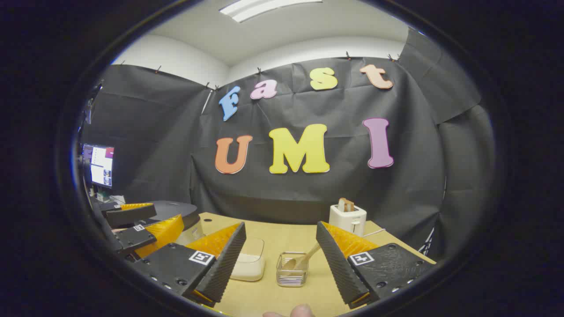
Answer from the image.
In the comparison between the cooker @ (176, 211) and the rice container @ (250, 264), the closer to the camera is the rice container.
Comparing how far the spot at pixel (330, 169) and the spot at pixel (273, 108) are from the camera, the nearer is the spot at pixel (330, 169).
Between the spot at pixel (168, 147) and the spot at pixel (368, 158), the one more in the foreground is the spot at pixel (368, 158).
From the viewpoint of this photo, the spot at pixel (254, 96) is 40.5 inches away.
